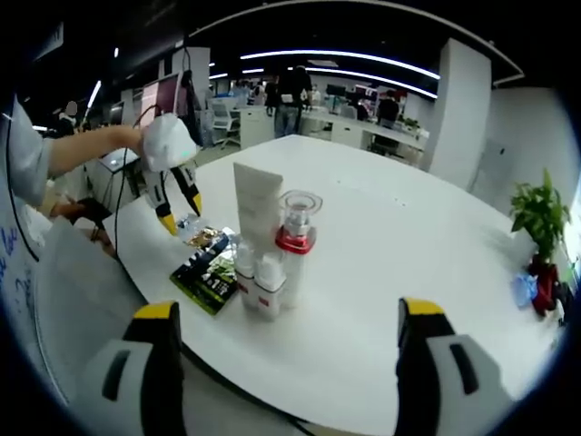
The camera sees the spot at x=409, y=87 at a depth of 337 cm.
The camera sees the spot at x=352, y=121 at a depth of 262 cm.
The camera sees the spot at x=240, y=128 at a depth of 291 cm.
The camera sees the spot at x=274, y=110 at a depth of 241 cm.
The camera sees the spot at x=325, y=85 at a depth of 428 cm.
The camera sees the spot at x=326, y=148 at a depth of 94 cm.
